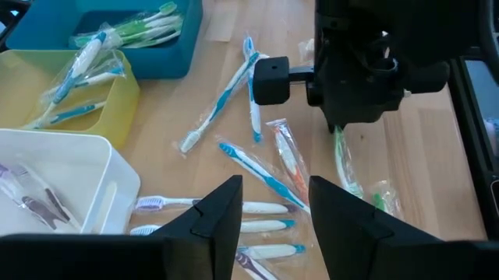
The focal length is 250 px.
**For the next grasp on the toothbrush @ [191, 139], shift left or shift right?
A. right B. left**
B

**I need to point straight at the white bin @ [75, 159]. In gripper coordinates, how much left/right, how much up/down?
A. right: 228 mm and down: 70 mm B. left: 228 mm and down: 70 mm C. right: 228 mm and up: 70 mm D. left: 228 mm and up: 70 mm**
B

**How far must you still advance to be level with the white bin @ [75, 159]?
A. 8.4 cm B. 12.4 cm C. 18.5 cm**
C

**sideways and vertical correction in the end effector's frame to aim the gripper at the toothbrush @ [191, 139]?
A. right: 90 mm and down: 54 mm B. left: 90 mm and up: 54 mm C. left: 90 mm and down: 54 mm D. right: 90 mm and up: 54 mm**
C

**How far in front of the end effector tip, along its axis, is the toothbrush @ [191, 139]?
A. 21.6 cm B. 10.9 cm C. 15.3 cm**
A

